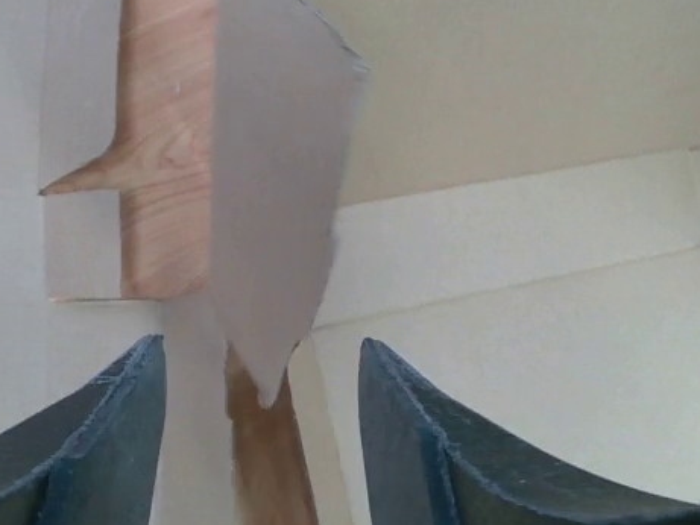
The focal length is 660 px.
distance camera to the spot at 624,64 ... 34.3 cm.
more distant of the spot at 181,431 / the spot at 400,457 ... The spot at 181,431.
the spot at 140,463-the spot at 479,2 closer to camera ... The spot at 140,463.
